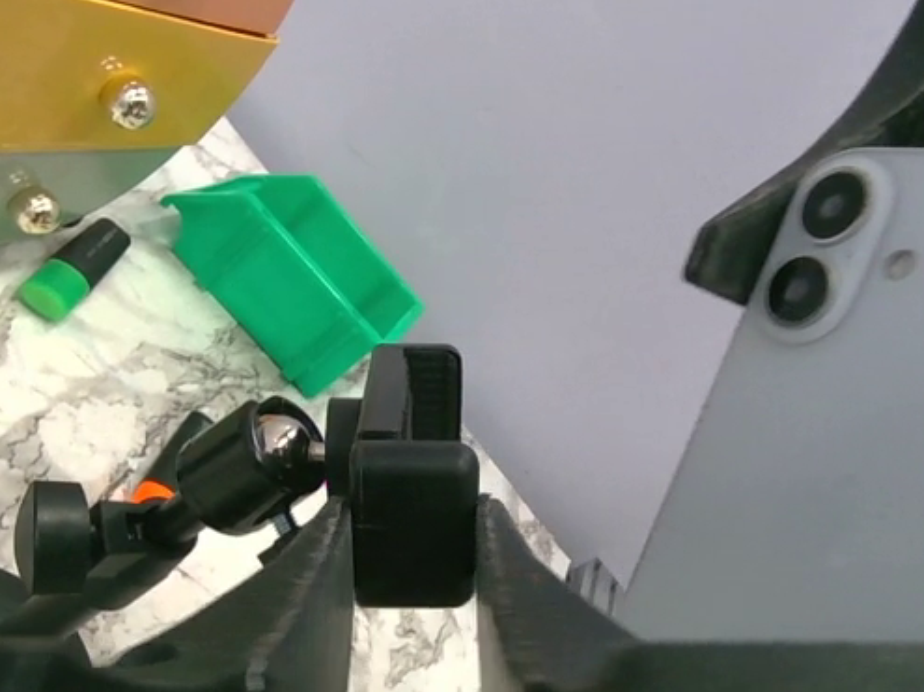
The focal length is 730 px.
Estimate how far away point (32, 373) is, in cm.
37.2
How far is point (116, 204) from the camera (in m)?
0.502
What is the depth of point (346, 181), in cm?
73.1
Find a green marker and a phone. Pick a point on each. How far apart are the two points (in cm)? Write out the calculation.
Green marker: at (60, 284), depth ~ 39.7 cm
Phone: at (852, 498), depth ~ 13.8 cm
Offset in the image plane ~ 30.3 cm
Depth offset = 39.7 - 13.8 = 25.9 cm
Total distance = sqrt(offset in the image plane**2 + depth offset**2) = sqrt(30.3**2 + 25.9**2) = 39.9 cm
